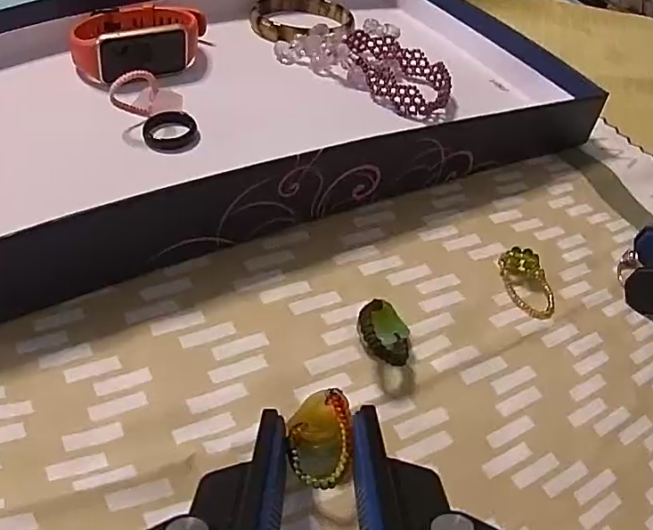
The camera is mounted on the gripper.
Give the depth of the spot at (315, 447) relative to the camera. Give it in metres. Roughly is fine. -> 0.12 metres
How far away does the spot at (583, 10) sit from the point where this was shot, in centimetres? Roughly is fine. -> 44 centimetres
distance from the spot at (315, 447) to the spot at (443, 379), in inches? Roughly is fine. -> 2 inches
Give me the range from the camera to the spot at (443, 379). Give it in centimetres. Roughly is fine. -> 15 centimetres
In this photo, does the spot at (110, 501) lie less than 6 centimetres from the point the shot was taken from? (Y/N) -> N
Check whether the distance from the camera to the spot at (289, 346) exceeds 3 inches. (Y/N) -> Y
